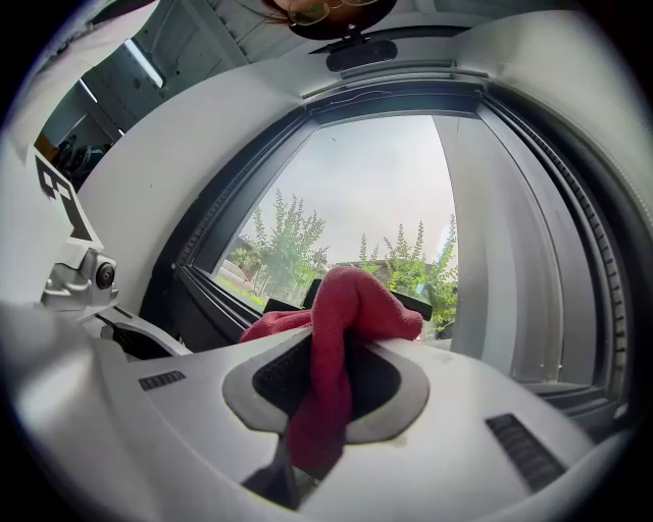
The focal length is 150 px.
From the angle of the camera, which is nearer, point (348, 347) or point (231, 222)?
point (348, 347)

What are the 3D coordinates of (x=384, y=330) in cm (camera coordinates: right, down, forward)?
(3.4, 4.6, 8.7)

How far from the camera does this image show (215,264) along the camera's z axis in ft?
1.094

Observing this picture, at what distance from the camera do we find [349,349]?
0.090 metres

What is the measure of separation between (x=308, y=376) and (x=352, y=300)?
5.9 centimetres

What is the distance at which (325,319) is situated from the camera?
0.089m

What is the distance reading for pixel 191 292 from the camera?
0.174m

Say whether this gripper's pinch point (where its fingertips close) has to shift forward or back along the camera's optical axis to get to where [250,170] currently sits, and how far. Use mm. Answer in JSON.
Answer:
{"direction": "forward", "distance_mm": 266}

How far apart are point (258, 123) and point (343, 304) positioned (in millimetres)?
603

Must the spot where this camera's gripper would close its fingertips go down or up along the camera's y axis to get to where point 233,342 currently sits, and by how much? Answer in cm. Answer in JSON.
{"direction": "down", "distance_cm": 2.3}

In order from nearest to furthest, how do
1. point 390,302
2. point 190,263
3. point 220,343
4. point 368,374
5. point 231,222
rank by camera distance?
point 368,374 < point 390,302 < point 220,343 < point 190,263 < point 231,222

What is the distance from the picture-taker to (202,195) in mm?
304

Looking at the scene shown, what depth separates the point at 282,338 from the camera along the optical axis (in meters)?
0.080

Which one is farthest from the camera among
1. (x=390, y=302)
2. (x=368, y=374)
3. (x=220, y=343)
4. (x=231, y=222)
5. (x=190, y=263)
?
(x=231, y=222)

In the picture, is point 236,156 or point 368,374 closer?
point 368,374

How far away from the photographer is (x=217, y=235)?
32.9cm

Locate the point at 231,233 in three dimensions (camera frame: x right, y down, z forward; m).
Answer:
(-0.258, -0.058, 0.362)

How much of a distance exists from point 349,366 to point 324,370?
0.67 inches

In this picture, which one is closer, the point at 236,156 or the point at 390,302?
the point at 390,302

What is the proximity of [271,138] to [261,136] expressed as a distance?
36 millimetres

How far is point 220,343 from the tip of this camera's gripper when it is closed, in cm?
11.3

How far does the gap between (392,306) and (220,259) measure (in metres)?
0.407

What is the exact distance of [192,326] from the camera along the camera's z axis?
0.518 ft

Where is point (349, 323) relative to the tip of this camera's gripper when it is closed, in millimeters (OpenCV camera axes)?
(19, -10, -14)

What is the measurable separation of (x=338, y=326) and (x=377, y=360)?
0.030m

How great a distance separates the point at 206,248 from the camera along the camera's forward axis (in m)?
0.307

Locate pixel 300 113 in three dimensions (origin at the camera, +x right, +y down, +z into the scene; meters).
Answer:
(-0.121, -0.591, 0.497)
